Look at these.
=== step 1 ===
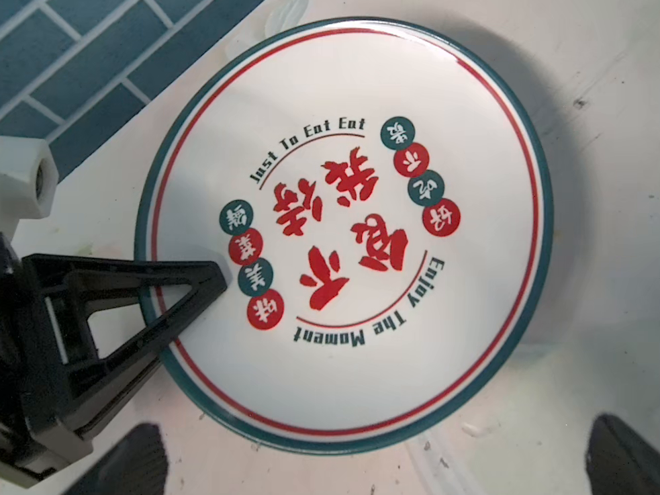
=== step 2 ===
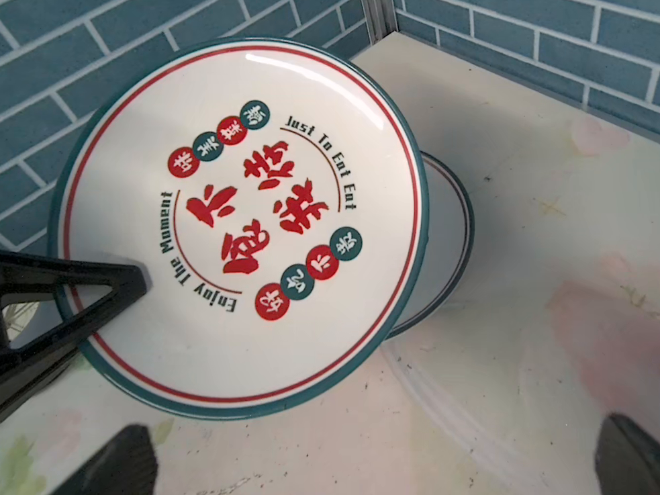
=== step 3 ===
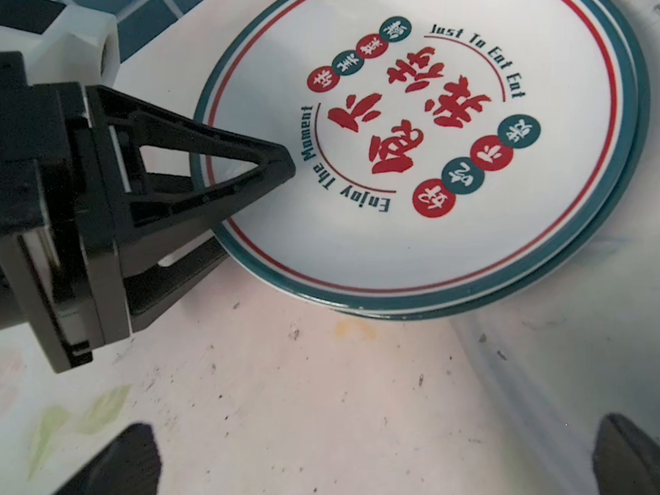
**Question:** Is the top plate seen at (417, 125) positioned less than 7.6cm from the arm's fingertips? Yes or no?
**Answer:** no

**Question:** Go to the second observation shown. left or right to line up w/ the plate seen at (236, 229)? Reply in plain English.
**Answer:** The plate seen at (236, 229)? left.

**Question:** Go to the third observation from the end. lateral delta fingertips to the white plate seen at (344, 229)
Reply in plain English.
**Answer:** Just about 1.0cm to the left.

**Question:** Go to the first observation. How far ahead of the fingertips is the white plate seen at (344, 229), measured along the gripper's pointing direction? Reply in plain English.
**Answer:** That'd be 13.6cm.

